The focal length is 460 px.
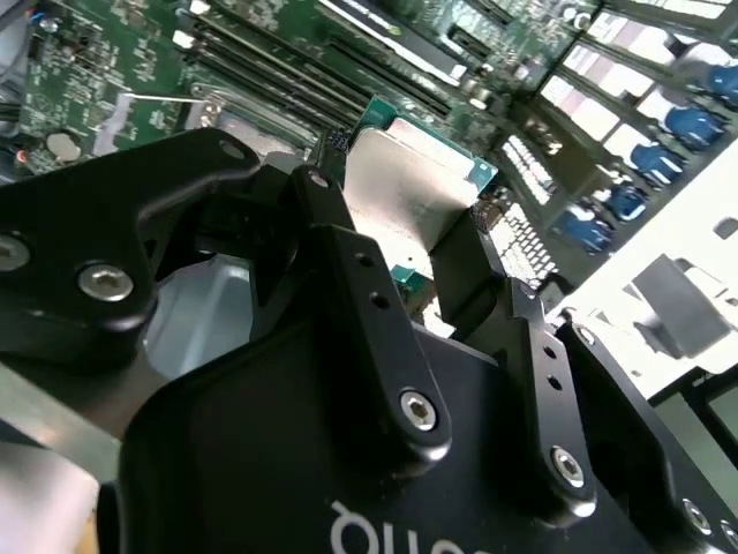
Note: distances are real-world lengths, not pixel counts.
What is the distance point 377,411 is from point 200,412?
0.079 feet

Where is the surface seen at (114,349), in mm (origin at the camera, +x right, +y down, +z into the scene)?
(-35, 10, 63)

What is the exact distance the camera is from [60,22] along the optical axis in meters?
0.265

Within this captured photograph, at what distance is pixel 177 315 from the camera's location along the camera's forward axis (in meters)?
0.310

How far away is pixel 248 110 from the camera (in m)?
0.298

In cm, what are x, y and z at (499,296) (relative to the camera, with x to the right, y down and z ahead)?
(3.7, 0.6, 12.7)

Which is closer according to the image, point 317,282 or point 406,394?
point 406,394

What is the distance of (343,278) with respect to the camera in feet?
0.274

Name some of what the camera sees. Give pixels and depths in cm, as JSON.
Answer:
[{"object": "cpu", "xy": [409, 191], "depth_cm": 14.9}]

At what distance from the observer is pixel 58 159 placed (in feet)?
1.016

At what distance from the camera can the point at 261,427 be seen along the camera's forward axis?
0.063 metres

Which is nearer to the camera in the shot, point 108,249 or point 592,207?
point 108,249

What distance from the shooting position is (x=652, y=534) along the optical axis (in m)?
0.087

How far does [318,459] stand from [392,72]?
272 millimetres

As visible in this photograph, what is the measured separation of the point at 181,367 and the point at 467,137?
0.791 ft

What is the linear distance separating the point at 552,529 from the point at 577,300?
156 millimetres

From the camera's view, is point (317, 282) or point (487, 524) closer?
point (487, 524)

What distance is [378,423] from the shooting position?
6.4 cm
